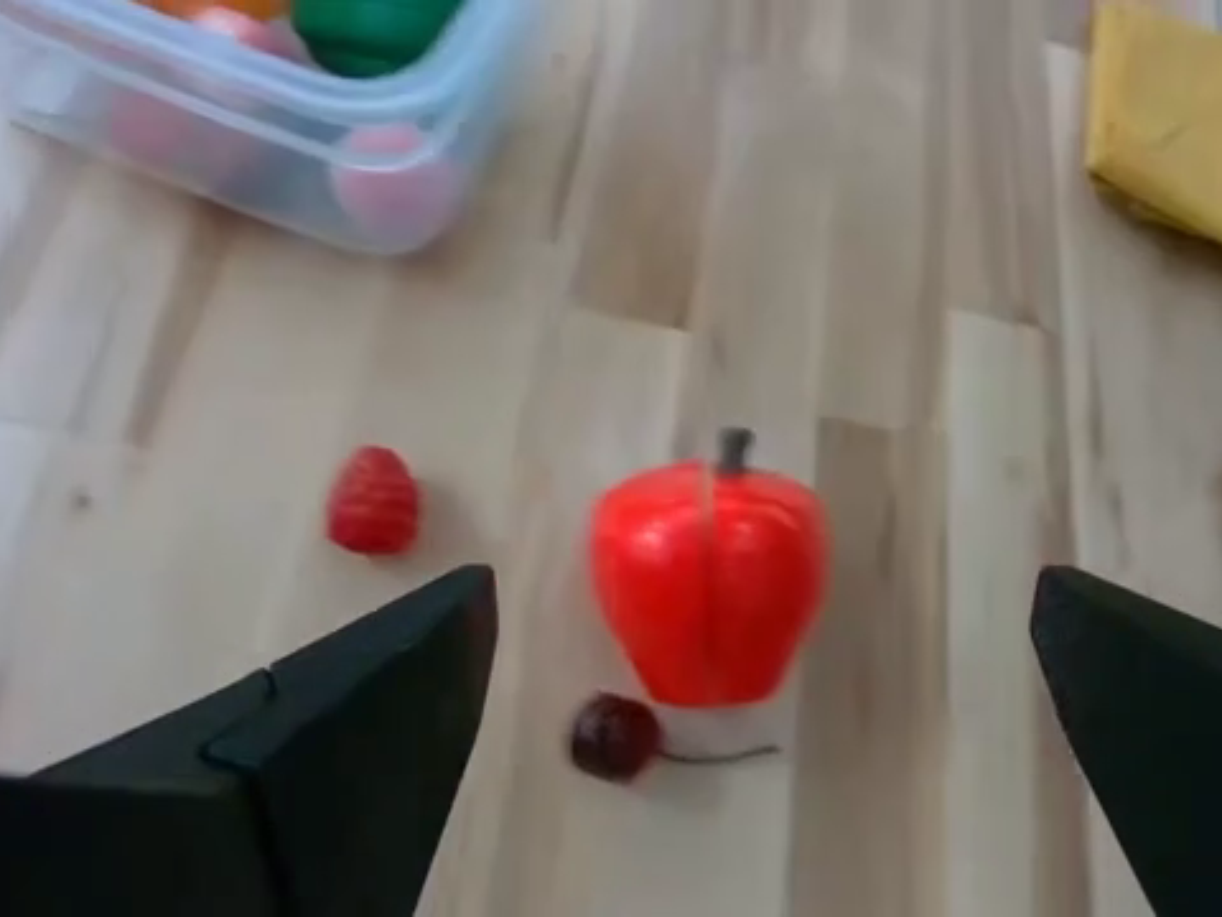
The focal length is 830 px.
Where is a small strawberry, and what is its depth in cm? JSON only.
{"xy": [372, 495], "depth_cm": 20.0}
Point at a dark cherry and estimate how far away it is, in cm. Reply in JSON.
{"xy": [614, 724], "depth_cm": 19.5}
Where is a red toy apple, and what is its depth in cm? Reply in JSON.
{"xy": [706, 531], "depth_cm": 18.2}
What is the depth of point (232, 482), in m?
0.208
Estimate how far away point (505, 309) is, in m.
0.244
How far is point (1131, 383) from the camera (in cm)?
28.8
